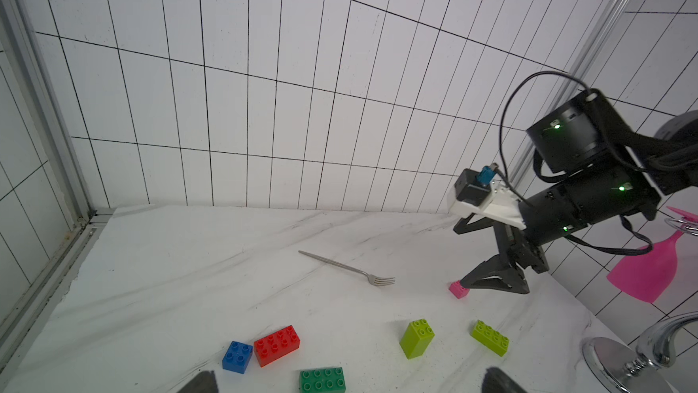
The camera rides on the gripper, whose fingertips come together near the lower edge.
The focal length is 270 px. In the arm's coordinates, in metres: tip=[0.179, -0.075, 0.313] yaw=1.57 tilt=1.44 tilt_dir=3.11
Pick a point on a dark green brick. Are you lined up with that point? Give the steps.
Dark green brick: pixel (322, 383)
Spot straight below the gripper: below the picture
Offset right in the picture ≈ 0.039 m
Offset up in the picture ≈ 0.141 m
Picture right, in the arm's axes = (cos(yaw), sin(yaw)) = (cos(1.57), sin(1.57)) = (0.001, 1.000)
Picture up, in the arm's axes = (-sin(yaw), cos(yaw)) = (-1.000, 0.001)
Move = offset right × picture right + offset up × picture up = 0.039 × (0.001, 1.000) + 0.141 × (-1.000, 0.001) = (-0.141, 0.039) m
Goal = tip + move = (0.179, -0.075) + (-0.141, 0.039) = (0.038, -0.036) m
Length of the move = √((-0.141)² + 0.039²) = 0.146 m
Lined up (within 0.02 m)? 0.146 ≥ 0.02, so no
